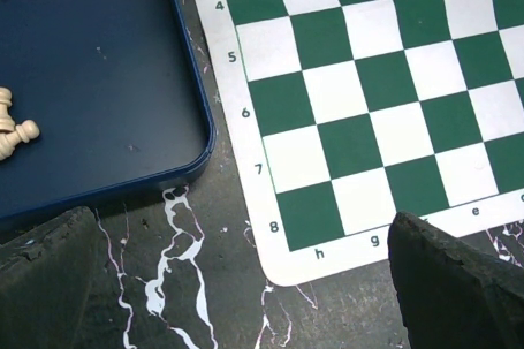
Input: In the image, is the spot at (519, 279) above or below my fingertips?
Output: The spot at (519, 279) appears below the fingertips in the image.
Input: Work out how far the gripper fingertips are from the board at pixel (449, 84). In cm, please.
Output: 24.5 centimeters in a straight line.
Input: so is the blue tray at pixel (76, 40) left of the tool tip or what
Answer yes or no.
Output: Yes
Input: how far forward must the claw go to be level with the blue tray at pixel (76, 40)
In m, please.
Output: About 0.177 meters.
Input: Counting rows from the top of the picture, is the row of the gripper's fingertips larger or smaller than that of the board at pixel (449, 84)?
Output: The row number is larger for the gripper's fingertips.
